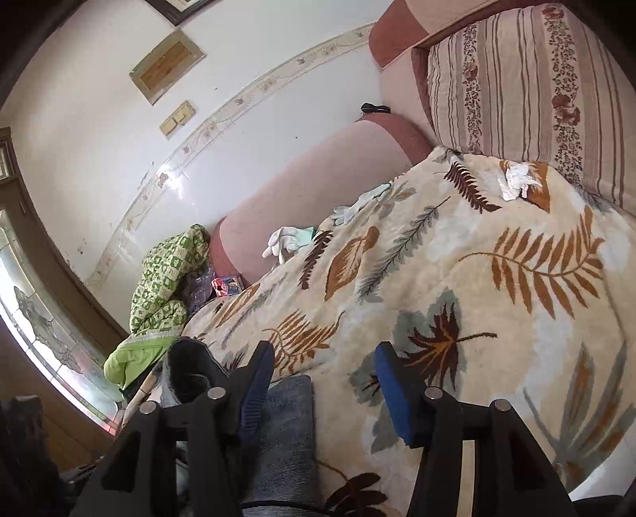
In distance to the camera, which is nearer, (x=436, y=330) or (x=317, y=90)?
(x=436, y=330)

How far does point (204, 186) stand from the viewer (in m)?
0.88

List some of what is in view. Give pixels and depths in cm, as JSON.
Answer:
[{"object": "crumpled white tissue", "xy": [517, 181], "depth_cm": 24.0}, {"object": "blanket", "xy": [496, 278], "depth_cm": 20.6}, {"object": "pants", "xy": [288, 425], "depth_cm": 21.2}]

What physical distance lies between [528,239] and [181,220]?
3.772ft

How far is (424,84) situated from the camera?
50.3 centimetres

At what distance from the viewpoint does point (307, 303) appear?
42.5cm

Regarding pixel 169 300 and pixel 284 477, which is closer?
pixel 284 477

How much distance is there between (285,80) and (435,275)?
0.95 m

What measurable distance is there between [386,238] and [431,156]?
370mm

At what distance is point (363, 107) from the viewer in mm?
760

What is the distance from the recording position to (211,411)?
0.211 ft

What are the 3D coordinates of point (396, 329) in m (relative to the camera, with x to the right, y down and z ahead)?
(0.075, 0.050, 0.238)

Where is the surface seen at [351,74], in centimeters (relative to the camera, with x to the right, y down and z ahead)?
(11.9, -83.8, 72.8)

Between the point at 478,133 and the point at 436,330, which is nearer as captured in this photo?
the point at 436,330

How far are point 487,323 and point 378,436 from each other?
0.14 metres

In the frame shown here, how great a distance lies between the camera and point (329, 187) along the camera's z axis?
662mm

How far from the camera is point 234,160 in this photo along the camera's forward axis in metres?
0.85

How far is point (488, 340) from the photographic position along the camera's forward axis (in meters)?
0.17
